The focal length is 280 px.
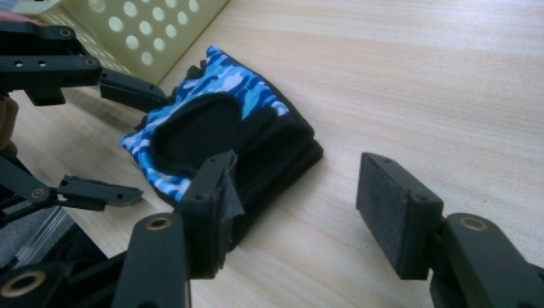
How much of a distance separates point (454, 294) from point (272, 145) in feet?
0.27

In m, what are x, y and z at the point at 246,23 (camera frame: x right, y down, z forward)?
(-0.020, -0.108, 0.230)

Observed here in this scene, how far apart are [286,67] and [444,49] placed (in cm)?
9.2

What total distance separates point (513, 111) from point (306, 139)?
0.09 meters

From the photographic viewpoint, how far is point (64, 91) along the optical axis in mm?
290

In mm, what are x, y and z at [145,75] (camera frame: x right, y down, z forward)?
(-99, -62, 218)

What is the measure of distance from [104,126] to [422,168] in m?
0.24

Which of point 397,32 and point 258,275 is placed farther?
point 397,32

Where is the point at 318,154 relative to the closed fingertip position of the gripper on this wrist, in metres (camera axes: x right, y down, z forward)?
(0.015, -0.006, 0.029)

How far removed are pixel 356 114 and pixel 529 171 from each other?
0.248 feet

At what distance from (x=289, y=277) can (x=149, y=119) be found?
122 millimetres

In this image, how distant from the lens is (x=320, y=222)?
0.428 feet

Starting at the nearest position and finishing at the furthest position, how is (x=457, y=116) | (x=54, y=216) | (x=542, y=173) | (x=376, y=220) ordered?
(x=376, y=220)
(x=542, y=173)
(x=457, y=116)
(x=54, y=216)

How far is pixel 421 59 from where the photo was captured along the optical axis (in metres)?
0.15

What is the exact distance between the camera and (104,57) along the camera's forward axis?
22.0 cm

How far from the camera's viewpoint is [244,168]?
122mm

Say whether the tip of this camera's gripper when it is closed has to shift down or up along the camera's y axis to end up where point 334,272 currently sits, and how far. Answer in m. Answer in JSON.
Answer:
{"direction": "down", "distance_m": 0.044}

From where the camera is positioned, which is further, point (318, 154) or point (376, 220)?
point (318, 154)

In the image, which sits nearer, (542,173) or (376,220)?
(376,220)

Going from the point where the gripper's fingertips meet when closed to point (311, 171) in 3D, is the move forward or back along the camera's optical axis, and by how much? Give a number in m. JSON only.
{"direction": "forward", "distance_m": 0.033}

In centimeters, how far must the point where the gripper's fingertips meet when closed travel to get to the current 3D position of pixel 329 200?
3.3

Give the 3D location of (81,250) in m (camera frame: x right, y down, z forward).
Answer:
(-0.216, 0.110, 0.314)

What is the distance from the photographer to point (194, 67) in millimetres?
190

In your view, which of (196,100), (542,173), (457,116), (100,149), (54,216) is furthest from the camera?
(54,216)

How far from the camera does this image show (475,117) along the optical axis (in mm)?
128

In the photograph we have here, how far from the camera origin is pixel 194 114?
0.505 feet

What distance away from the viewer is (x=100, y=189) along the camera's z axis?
0.496 ft
